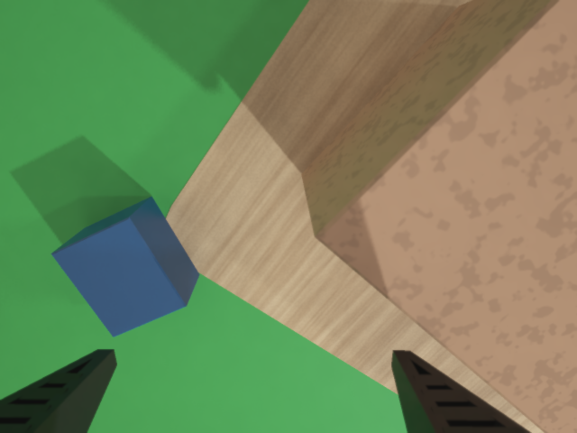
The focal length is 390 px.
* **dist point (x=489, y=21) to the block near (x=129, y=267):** 119mm
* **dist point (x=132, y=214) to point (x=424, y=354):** 130mm
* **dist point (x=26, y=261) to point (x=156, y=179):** 62mm
